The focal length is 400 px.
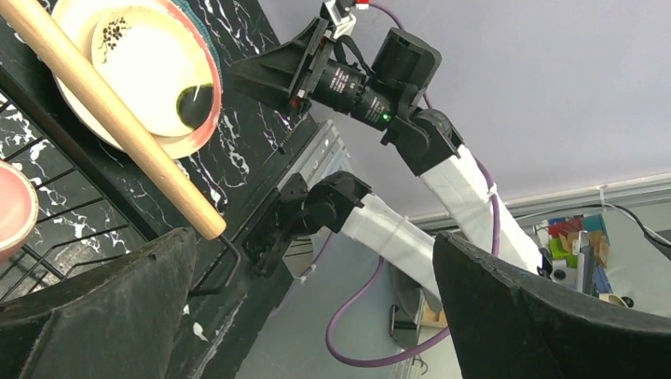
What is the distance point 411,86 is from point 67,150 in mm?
349

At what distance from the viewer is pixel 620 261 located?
2866mm

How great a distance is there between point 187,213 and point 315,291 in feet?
1.531

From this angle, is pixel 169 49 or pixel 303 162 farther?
pixel 303 162

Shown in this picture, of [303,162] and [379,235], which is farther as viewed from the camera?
[303,162]

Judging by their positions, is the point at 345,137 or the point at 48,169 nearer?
the point at 48,169

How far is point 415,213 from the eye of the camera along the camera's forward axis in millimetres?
935

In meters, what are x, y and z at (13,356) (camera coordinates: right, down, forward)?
(-0.049, 0.025, 0.059)

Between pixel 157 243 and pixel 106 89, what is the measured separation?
151 millimetres

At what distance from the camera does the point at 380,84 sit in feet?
1.561

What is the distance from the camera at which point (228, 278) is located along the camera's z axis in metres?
0.509

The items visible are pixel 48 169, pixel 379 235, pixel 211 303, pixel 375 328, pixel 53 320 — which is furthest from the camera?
pixel 375 328

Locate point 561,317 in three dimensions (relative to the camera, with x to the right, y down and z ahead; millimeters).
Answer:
(40, 23, 73)

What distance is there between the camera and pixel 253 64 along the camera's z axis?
46.6 centimetres

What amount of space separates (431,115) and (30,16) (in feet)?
1.302

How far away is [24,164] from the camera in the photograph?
352mm

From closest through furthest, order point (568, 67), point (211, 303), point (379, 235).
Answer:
point (211, 303) < point (379, 235) < point (568, 67)

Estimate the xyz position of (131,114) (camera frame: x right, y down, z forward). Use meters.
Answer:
(-0.123, -0.046, 0.237)

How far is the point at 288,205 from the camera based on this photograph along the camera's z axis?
62.0 cm

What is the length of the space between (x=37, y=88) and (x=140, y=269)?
38.1cm

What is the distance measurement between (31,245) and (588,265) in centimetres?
81.9

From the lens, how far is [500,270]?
3.98 inches

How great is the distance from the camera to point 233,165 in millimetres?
589
